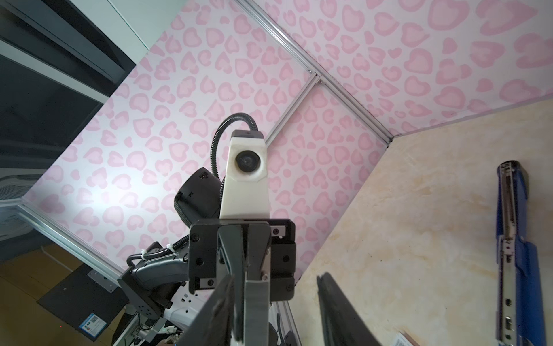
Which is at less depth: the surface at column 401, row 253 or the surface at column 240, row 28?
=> The surface at column 401, row 253.
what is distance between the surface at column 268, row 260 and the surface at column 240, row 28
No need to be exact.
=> 0.87 m.
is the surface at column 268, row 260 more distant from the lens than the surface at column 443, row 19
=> No.
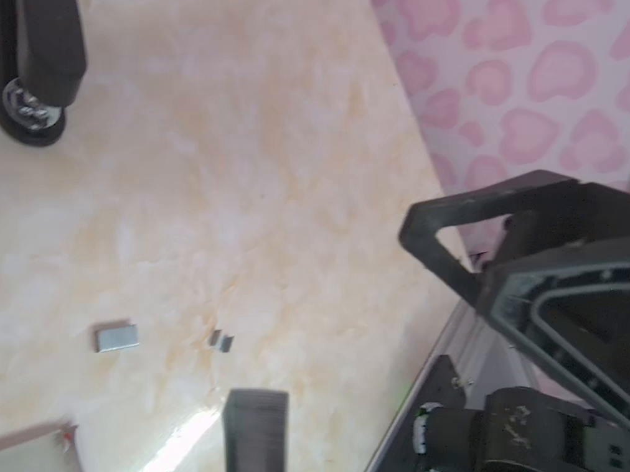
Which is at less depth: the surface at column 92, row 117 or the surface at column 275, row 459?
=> The surface at column 275, row 459.
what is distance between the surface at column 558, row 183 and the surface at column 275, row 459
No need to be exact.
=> 0.15 m.
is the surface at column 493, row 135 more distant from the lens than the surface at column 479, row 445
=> Yes.
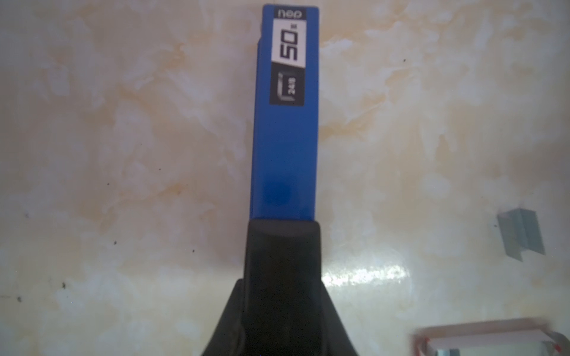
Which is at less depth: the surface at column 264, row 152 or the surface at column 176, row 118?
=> The surface at column 264, row 152.
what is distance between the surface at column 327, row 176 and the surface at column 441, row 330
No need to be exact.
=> 0.11 m.
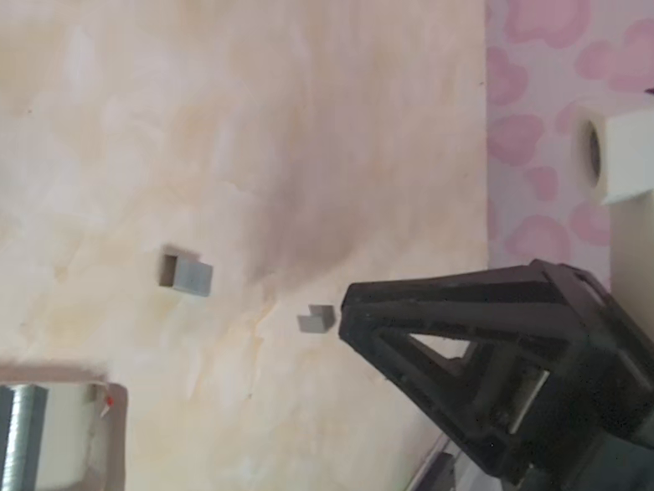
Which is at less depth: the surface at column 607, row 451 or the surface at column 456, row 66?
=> The surface at column 607, row 451.
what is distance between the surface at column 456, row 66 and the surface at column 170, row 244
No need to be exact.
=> 0.40 m.
